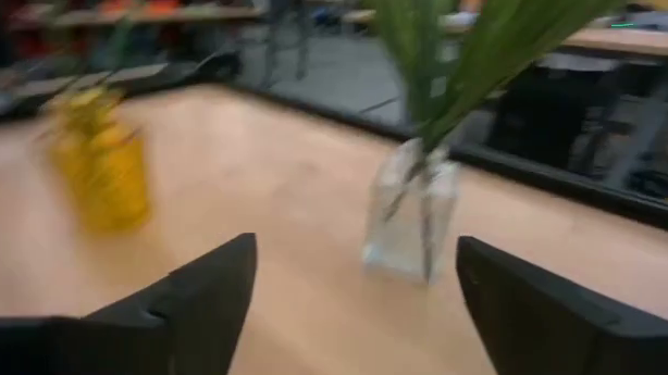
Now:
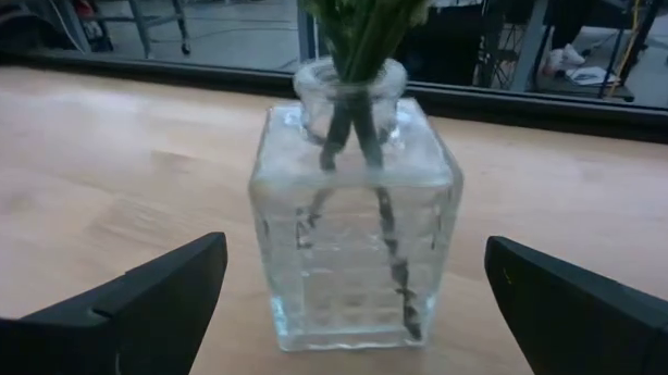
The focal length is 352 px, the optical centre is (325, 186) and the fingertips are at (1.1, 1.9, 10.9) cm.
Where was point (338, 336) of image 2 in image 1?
[391, 268]
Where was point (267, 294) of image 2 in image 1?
[364, 241]
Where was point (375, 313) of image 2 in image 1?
[410, 262]
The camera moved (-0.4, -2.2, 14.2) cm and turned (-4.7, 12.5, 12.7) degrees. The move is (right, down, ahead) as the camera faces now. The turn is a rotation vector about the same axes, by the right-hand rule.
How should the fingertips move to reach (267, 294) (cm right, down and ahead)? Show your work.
Same point in image 1: (364, 241)
Lens distortion: small
Without the rotation = (364, 241) rotated by (4.7, -12.5, -12.7) degrees = (295, 210)
Parallax in y = 210 − 294 = -84 px
Pixels from centre = 210 − 186 = 24 px
Depth = (focal length × move down − pixels from centre × move ahead) / parallax = (352 × (-2.2) − 24 × 14.2) / (-84) = (-774.4 − 340.8) / (-84) = -1115.2 / (-84) = 13.3 cm
Right of the camera = (x − centre x) × depth / focal length = (267 − 325) × 13.3 / 352 = -2.2 cm
Down from the camera = (y − centre y) × depth / focal length = (294 − 186) × 13.3 / 352 = 4.1 cm
From the fingertips = (right, down, depth) − fingertips = (-2.2, 4.1, 13.3) − (1.1, 1.9, 10.9) = (-3.3, 2.2, 2.4) cm
Would the fingertips close on that exact spot? no
